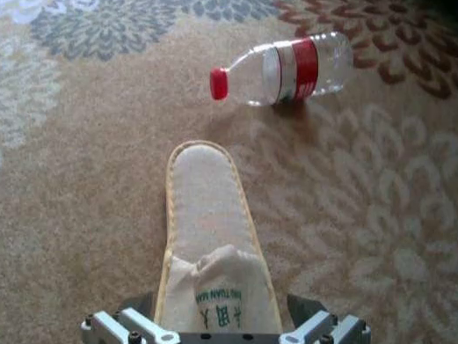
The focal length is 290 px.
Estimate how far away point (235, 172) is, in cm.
32.8
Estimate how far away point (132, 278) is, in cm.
26.8
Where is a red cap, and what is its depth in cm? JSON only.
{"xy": [218, 76], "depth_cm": 38.4}
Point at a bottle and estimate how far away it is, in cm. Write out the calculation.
Position in the image: (285, 70)
Edges: (210, 85), (353, 58)
Span in pixels = sqrt((353 - 210)**2 + (85 - 58)**2) = 146 px
Real span ~ 20.9 cm
Distance from the camera = focal length * real span / span in pixels = 290 * 20.9 / 146 = 41.5 cm
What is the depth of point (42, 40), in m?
0.518
